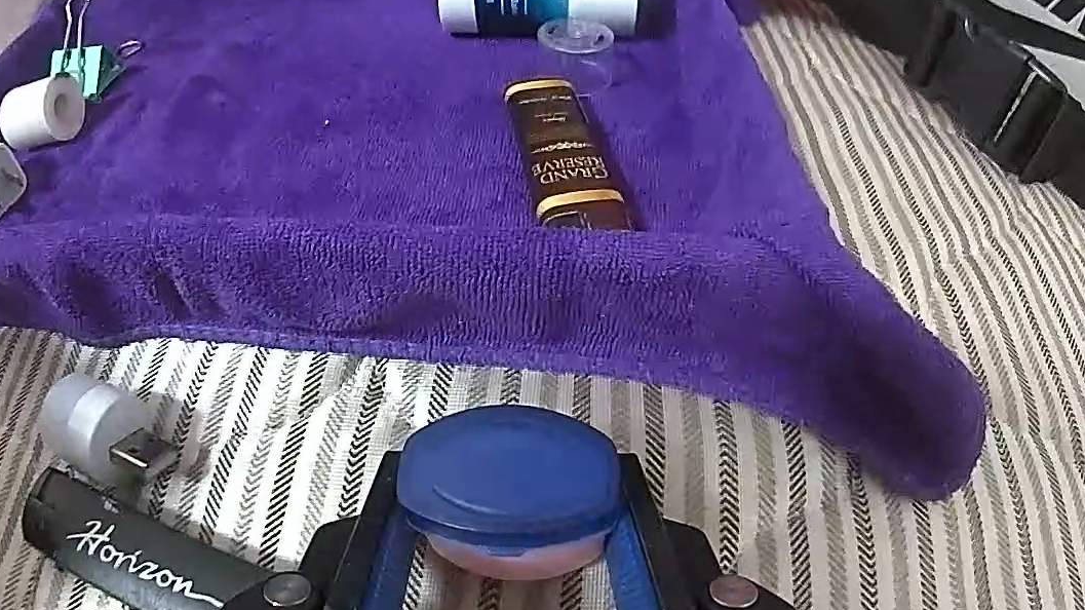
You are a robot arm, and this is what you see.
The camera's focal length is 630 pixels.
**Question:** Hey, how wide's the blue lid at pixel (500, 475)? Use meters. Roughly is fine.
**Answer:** 0.04 m

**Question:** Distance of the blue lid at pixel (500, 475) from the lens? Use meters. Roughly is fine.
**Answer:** 0.10 m

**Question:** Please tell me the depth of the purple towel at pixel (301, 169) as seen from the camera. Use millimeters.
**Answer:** 187 mm

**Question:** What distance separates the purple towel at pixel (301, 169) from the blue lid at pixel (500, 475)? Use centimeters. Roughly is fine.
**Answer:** 13 cm

